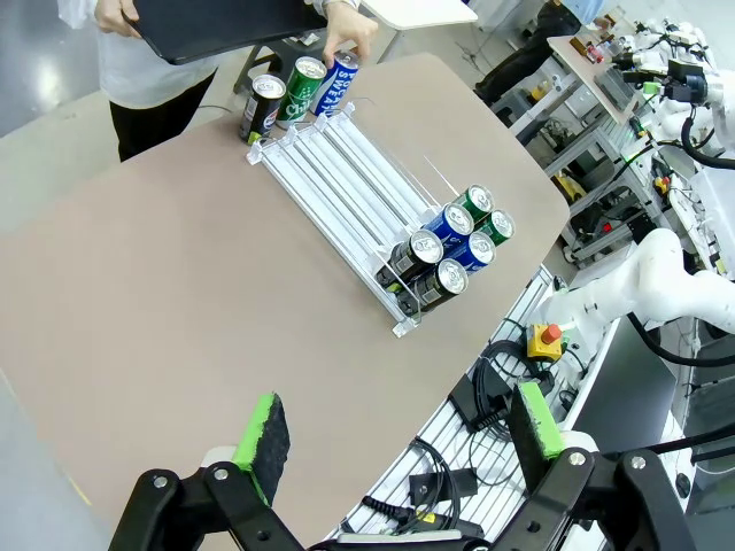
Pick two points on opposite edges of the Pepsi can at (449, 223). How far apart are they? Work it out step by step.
Actual span ≈ 5.5 cm
Opposite edges: (440, 214), (466, 240)
Apparent span = √((466 - 440)² + (240 - 214)²) = 37 px
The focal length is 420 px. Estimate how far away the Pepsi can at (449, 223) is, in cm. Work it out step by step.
Distance = focal length · actual span / apparent span = 420 · 5.5 / 37 = 62.4 cm
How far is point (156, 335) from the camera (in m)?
0.481
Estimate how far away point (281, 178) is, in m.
0.643
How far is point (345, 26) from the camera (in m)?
0.615
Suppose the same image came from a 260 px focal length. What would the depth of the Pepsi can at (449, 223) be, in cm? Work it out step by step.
Distance = focal length · actual span / apparent span = 260 · 5.5 / 37 = 38.6 cm
